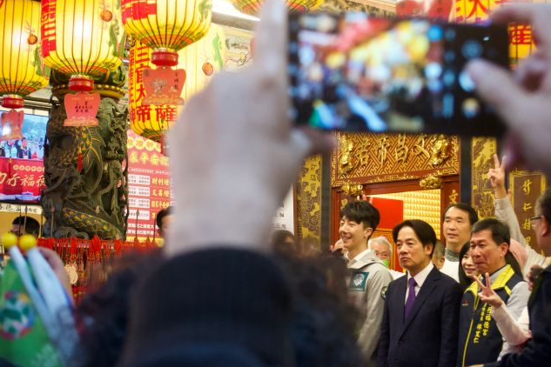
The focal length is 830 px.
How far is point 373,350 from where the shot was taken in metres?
5.44

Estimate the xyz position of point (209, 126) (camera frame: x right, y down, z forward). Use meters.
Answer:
(-0.06, -0.05, 0.70)

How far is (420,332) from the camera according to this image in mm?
5002

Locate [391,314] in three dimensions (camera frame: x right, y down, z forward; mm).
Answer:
(746, 845, 5313)

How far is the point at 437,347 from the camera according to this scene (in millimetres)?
4970

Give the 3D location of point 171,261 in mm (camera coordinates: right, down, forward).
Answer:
(-83, 63, 666)

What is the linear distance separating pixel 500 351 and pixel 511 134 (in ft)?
12.4

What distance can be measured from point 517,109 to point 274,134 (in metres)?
0.21

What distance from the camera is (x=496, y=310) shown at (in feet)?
12.9

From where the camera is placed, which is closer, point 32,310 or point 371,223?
point 32,310

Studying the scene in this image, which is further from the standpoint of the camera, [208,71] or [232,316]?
[208,71]

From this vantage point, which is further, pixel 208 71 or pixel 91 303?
pixel 208 71

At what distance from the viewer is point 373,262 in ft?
19.1

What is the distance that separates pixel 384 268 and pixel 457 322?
1.03 meters

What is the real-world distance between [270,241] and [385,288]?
5010 millimetres

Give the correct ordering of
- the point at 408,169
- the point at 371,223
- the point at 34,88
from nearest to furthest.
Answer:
the point at 371,223, the point at 34,88, the point at 408,169

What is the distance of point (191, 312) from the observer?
25.1 inches

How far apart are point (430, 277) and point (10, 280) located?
14.0 feet

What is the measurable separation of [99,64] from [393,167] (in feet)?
16.7

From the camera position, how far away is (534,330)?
3529mm

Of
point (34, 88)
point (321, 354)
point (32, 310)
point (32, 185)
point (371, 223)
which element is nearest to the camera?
point (321, 354)

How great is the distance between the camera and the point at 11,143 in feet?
47.0

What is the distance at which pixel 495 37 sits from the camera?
0.82 m
